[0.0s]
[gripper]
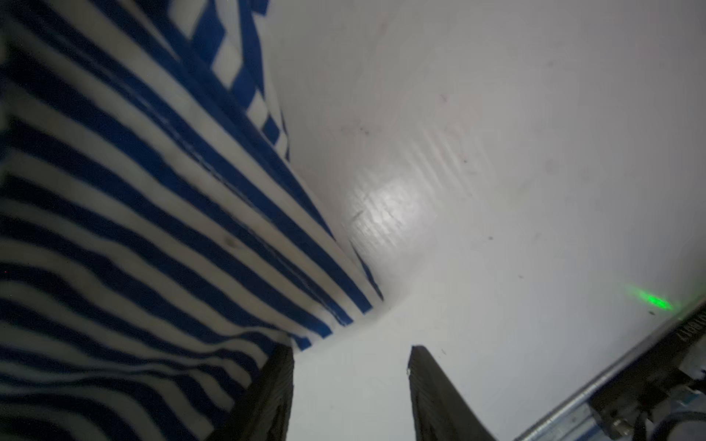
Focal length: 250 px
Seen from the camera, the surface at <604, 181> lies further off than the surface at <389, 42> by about 0.041 m.
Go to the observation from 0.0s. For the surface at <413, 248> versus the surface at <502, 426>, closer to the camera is the surface at <413, 248>.
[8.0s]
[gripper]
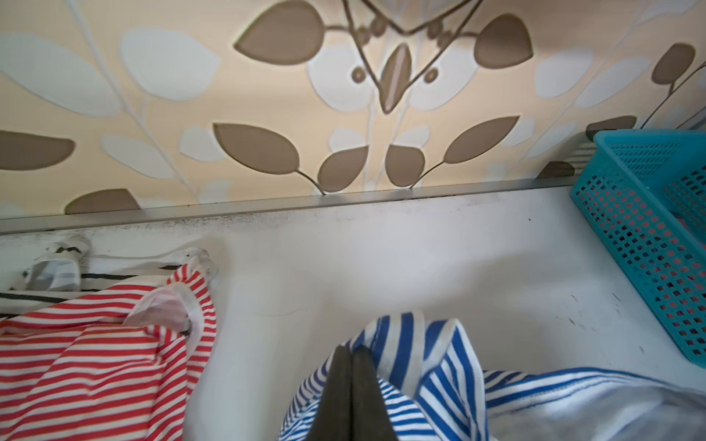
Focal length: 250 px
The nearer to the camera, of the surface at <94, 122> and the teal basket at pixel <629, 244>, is the surface at <94, 122>.
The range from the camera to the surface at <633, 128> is 0.437 m.
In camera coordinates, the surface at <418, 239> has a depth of 0.379 m.
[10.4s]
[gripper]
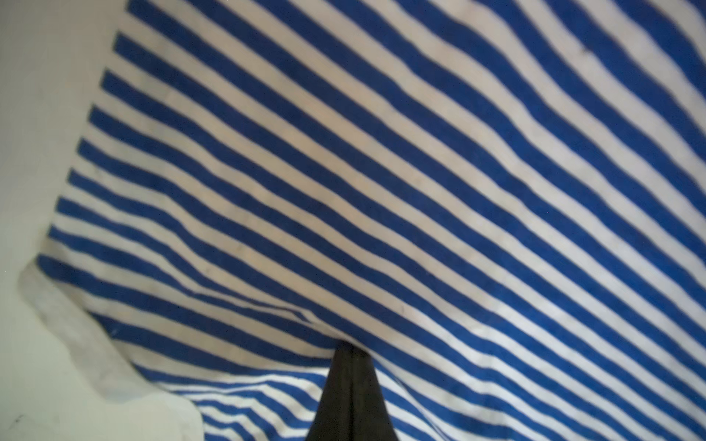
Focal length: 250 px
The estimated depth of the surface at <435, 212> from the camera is 0.075 m.
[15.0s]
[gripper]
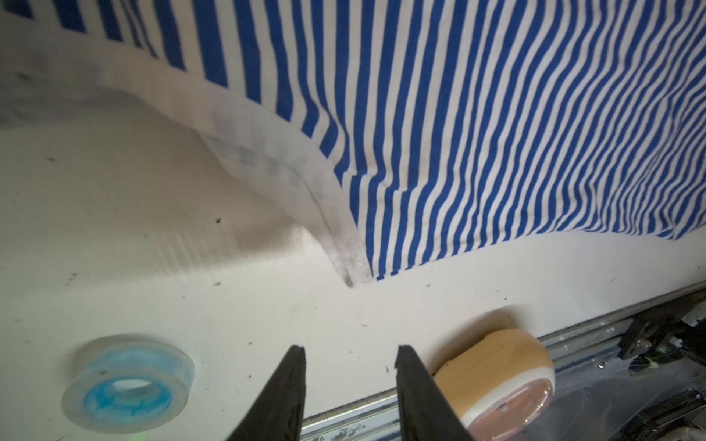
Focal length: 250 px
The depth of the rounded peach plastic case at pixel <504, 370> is 0.176 m.
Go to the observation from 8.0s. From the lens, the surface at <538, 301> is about 0.347 m away.
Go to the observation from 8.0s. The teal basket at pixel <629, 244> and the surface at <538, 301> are 0.176 m apart.
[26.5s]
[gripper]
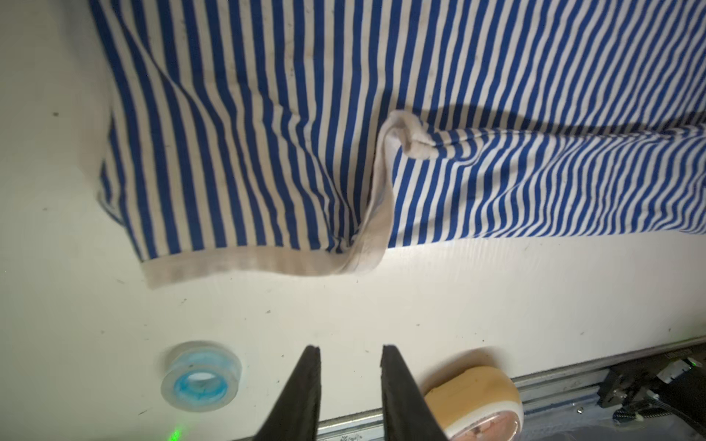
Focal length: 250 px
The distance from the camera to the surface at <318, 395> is 0.084 m.
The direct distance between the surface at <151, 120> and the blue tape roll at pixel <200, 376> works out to 0.168 m.
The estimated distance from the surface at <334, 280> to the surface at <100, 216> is 0.139 m.
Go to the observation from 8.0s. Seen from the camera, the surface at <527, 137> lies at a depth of 0.408 m.
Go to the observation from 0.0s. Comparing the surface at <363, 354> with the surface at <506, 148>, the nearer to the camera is the surface at <506, 148>.
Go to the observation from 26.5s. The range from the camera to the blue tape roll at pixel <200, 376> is 0.184 m.
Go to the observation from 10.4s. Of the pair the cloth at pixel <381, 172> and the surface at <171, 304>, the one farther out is the surface at <171, 304>.
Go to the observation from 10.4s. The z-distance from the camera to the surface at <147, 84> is 0.067 m.
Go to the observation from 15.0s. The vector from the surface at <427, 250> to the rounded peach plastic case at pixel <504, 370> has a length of 0.108 m.
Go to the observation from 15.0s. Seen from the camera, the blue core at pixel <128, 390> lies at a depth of 0.127 m.
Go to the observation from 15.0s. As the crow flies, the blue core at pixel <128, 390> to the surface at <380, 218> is 0.155 m.
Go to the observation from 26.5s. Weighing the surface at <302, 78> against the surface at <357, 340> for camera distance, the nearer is the surface at <302, 78>.
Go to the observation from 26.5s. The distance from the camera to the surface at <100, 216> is 0.134 m.
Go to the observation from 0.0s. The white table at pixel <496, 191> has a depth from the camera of 0.100 m.
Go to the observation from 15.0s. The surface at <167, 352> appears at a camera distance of 0.130 m.
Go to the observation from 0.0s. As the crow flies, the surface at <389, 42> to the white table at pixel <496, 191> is 0.067 m.
